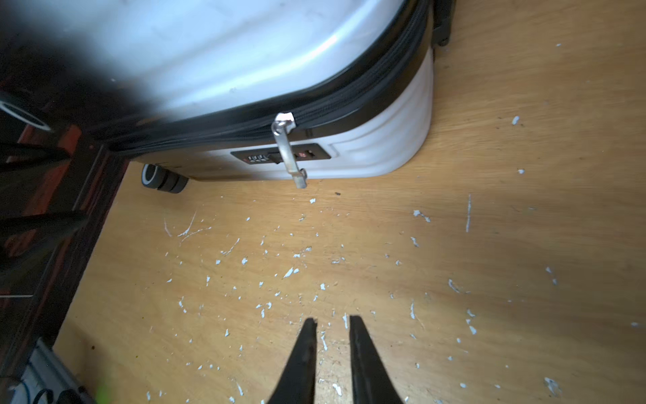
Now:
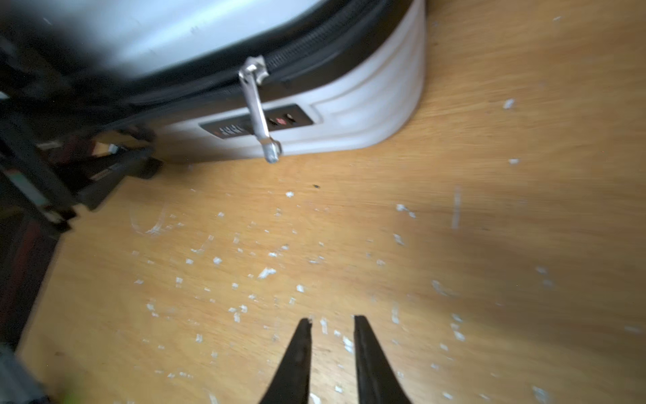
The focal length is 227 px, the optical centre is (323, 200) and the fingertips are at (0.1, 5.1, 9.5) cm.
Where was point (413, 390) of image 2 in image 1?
[430, 381]
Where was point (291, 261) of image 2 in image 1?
[315, 261]
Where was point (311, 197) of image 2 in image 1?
[333, 203]
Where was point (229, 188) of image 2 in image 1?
[256, 195]
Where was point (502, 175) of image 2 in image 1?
[511, 184]
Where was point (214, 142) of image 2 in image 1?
[242, 165]
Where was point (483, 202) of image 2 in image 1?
[494, 208]
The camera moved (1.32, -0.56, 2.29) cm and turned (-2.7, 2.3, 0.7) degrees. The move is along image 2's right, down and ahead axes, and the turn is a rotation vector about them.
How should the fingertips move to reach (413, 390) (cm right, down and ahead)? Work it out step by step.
Match in image 1: (430, 381)
Lens distortion: small
With the camera's turn undone = (430, 381) rotated by (2.7, -2.3, -0.7) degrees = (418, 360)
Disparity in y = 360 - 390 = -30 px
Pixels from centre = 360 - 200 = 160 px
Depth = (focal length · move down - pixels from centre · move ahead) / disparity = (227 · (-0.56) - 160 · 2.29) / (-30) = (-127.12 - 366.4) / (-30) = -493.52 / (-30) = 16.5 cm
Right of the camera ≈ 6.5 cm
Down from the camera ≈ 12.9 cm
From the fingertips = (right, down, depth) - fingertips = (6.5, 12.9, 16.5) - (0.1, 5.1, 9.5) = (6.4, 7.8, 7.0) cm
Would the fingertips close on that exact spot? no
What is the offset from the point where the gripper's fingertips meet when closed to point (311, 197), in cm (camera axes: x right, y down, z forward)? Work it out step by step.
Match in image 1: (333, 203)
Lens distortion: small
With the camera's turn undone = (333, 203) rotated by (2.7, -2.3, -0.7) degrees = (324, 192)
Disparity in x = 324 - 311 = 13 px
Pixels from centre = 324 - 323 = 1 px
Depth = (focal length · move right - pixels from centre · move ahead) / disparity = (227 · 1.32 - 1 · 2.29) / 13 = (299.64 - 2.29) / 13 = 297.35 / 13 = 22.9 cm
Right of the camera = (x - centre x) · depth / focal length = (311 - 323) · 22.9 / 227 = -1.2 cm
Down from the camera = (y - centre y) · depth / focal length = (197 - 200) · 22.9 / 227 = -0.3 cm
From the fingertips = (right, down, depth) - fingertips = (-1.2, -0.3, 22.9) - (0.1, 5.1, 9.5) = (-1.3, -5.4, 13.4) cm
Would the fingertips close on that exact spot? no
